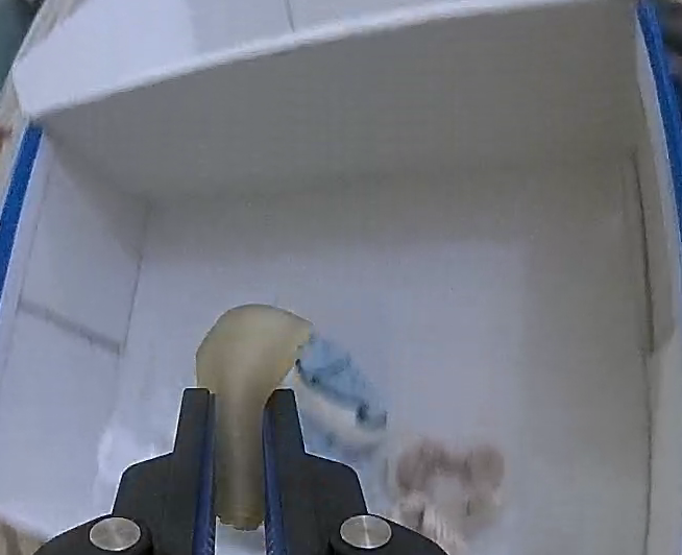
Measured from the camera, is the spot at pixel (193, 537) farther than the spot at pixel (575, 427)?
No
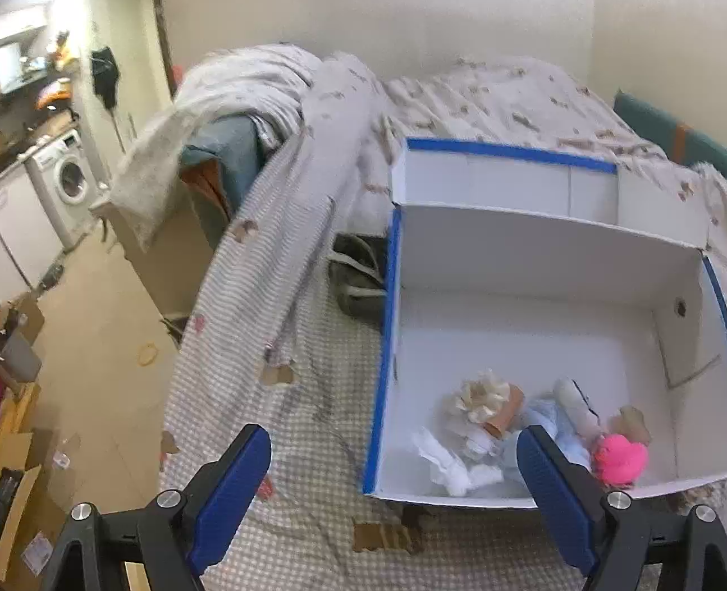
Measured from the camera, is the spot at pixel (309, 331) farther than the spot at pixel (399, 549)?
Yes
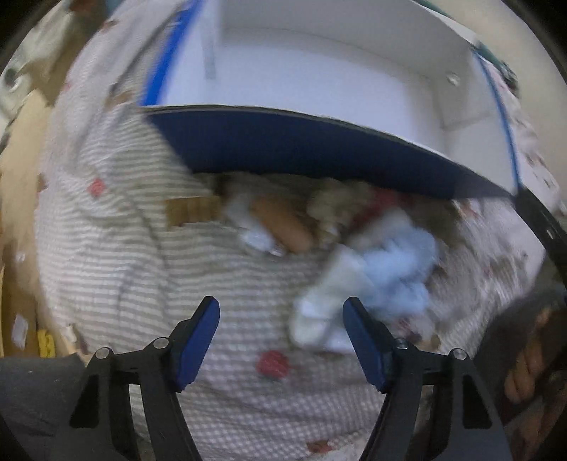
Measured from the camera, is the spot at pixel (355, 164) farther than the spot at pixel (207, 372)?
Yes
